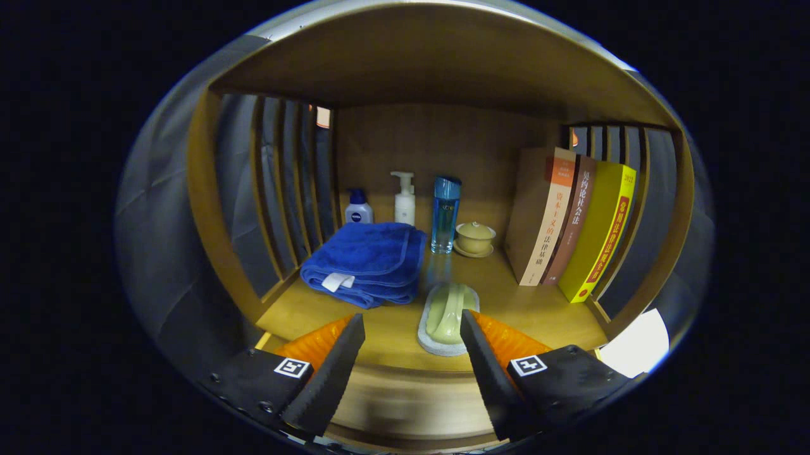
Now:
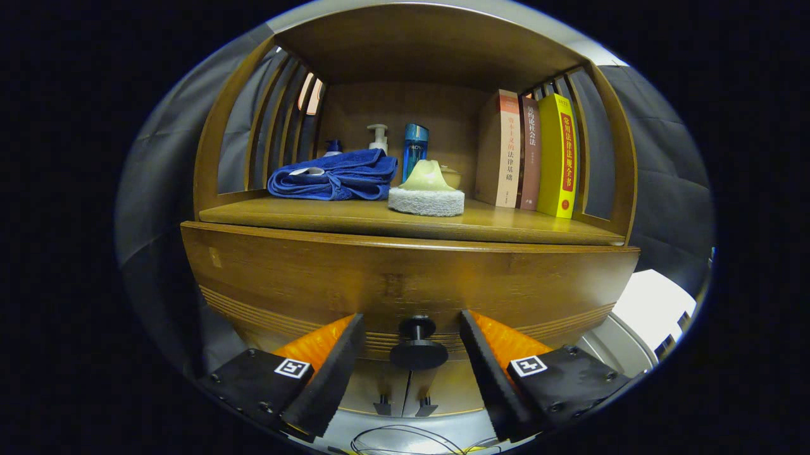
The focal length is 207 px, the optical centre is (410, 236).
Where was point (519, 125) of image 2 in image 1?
[567, 201]
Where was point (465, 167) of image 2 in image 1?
[498, 217]
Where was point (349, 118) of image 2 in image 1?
[368, 156]
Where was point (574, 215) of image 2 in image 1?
[587, 300]
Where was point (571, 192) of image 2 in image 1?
[593, 283]
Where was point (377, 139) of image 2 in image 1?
[403, 190]
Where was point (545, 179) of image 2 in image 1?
[574, 262]
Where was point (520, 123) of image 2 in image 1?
[569, 198]
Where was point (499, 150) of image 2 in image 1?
[537, 231]
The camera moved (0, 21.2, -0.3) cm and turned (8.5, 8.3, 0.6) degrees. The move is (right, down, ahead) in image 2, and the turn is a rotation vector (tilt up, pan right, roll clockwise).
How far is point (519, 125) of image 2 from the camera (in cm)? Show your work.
Same point in image 1: (567, 201)
Lens distortion: too large to triangulate
Depth by eye ≈ 29.9 cm
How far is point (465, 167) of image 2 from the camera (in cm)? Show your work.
Same point in image 1: (498, 217)
Lens distortion: too large to triangulate
Depth by eye ≈ 48.5 cm
